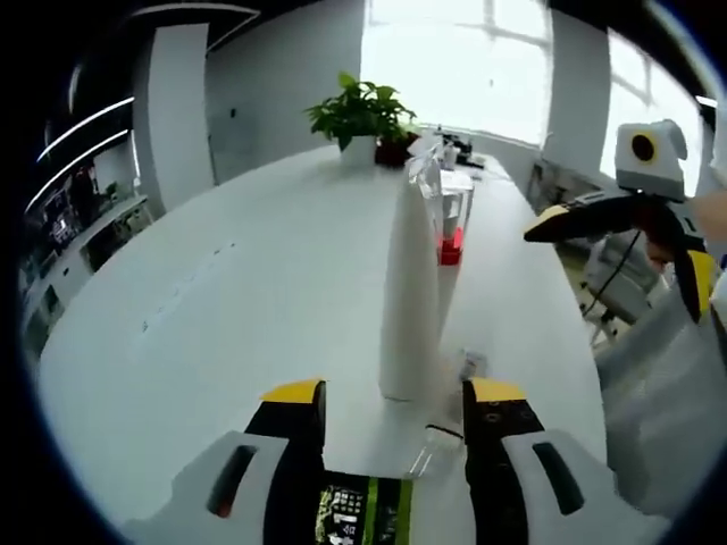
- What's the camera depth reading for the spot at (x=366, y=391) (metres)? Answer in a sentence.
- The range from the camera to the spot at (x=366, y=391) is 0.19 metres.
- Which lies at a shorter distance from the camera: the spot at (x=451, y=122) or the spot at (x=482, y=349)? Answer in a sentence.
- When the spot at (x=451, y=122) and the spot at (x=482, y=349) are compared by distance to the camera, the closer is the spot at (x=482, y=349).
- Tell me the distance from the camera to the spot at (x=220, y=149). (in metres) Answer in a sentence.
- Measured from the camera, the spot at (x=220, y=149) is 2.20 metres away.
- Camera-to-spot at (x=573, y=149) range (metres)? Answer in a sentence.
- Relative to the camera, the spot at (x=573, y=149) sits at a depth of 1.41 metres.
